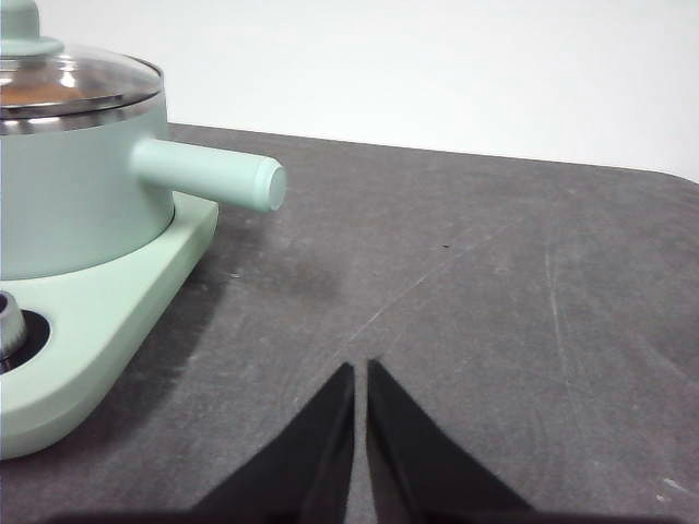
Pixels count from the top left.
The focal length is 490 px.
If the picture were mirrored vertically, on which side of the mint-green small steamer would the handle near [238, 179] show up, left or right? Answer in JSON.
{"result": "right"}
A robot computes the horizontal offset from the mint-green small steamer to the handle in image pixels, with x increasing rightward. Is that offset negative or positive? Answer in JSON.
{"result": "positive"}
